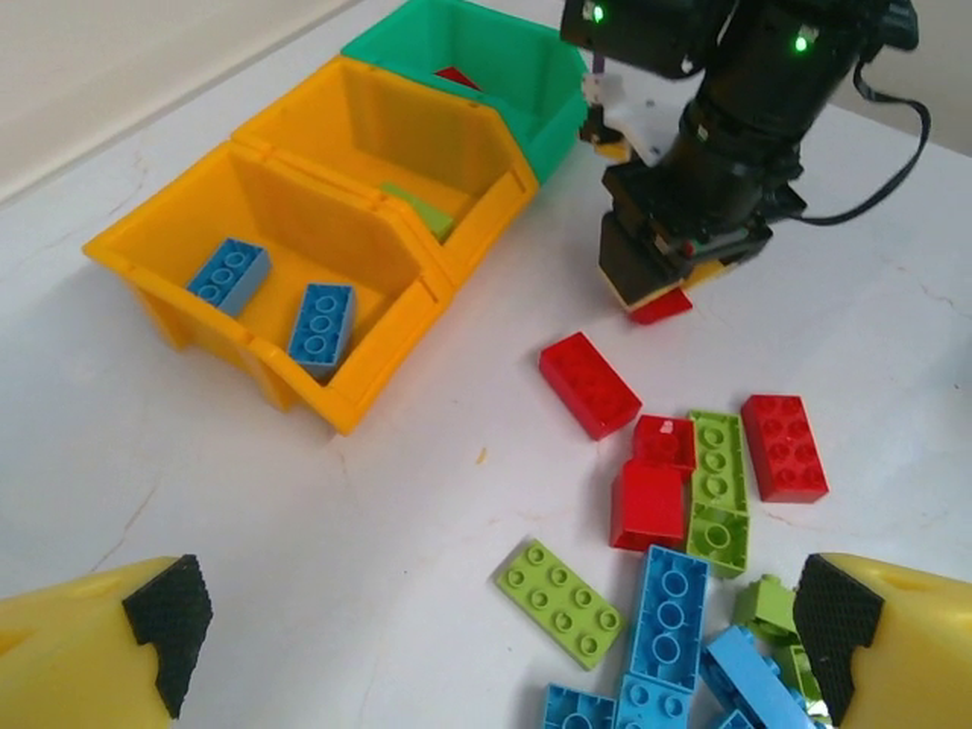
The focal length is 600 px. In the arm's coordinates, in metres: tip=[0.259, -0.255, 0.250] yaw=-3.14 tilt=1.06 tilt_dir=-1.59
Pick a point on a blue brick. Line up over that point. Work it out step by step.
Blue brick: pixel (325, 319)
Where the gripper would land: (480, 715)
Offset right in the picture ≈ -0.101 m
Offset up in the picture ≈ 0.218 m
Picture right, in the arm's axes = (cos(yaw), sin(yaw)) = (cos(-3.14), sin(-3.14)) = (-1.000, -0.002)
Picture up, in the arm's axes = (-sin(yaw), cos(yaw)) = (0.002, -1.000)
Move = offset right × picture right + offset up × picture up = -0.101 × (-1.000, -0.002) + 0.218 × (0.002, -1.000) = (0.101, -0.218) m
Target = tip + move = (0.259, -0.255) + (0.101, -0.218) = (0.360, -0.473) m
Length of the move = √(0.101² + (-0.218)²) = 0.240 m
Lined up already (within 0.02 m)? 0.240 ≥ 0.02, so no
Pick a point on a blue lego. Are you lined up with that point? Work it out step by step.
Blue lego: pixel (231, 277)
Where the gripper would land: (480, 715)
Offset right in the picture ≈ -0.168 m
Offset up in the picture ≈ 0.250 m
Picture right, in the arm's axes = (cos(yaw), sin(yaw)) = (cos(-3.14), sin(-3.14)) = (-1.000, -0.002)
Picture up, in the arm's axes = (-sin(yaw), cos(yaw)) = (0.002, -1.000)
Move = offset right × picture right + offset up × picture up = -0.168 × (-1.000, -0.002) + 0.250 × (0.002, -1.000) = (0.169, -0.250) m
Target = tip + move = (0.259, -0.255) + (0.169, -0.250) = (0.428, -0.505) m
Length of the move = √(0.169² + (-0.250)²) = 0.302 m
Lined up (within 0.02 m)? 0.302 ≥ 0.02, so no
